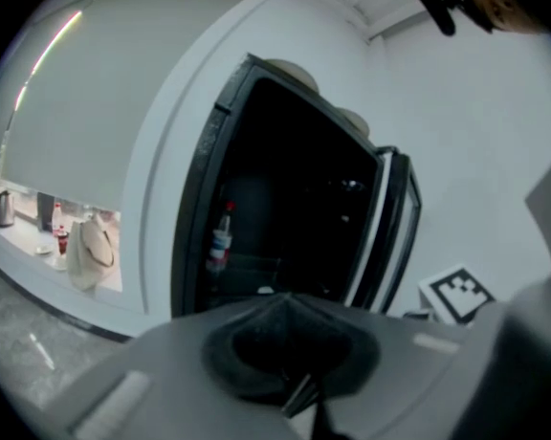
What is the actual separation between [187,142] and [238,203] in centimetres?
29.6

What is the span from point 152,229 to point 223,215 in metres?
0.284

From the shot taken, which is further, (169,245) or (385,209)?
(169,245)

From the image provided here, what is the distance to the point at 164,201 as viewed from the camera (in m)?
0.440

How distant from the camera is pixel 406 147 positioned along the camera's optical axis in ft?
1.738

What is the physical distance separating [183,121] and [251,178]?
0.340 metres

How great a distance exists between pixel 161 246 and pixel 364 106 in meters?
1.346

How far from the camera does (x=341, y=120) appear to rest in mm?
222

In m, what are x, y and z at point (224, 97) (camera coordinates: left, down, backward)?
(0.065, -0.152, -0.144)

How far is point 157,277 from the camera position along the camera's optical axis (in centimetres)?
45.3

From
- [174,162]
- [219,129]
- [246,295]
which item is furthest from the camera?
[246,295]

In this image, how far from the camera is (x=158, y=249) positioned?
44.9cm

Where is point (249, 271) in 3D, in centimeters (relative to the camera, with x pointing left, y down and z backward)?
(10.0, 19.2, -52.1)

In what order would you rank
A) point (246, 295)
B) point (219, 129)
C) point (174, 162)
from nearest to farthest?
point (219, 129) → point (174, 162) → point (246, 295)

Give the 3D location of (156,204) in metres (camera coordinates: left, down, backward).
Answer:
(0.418, -0.057, -0.431)

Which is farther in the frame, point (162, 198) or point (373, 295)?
point (162, 198)

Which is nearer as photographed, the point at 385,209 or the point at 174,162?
the point at 385,209

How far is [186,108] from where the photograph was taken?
0.416 meters

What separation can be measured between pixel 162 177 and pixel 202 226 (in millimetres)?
437

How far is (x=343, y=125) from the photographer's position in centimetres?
22.7

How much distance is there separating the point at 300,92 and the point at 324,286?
43.5 cm

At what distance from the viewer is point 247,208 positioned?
0.491m

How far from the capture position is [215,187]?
0.166 metres
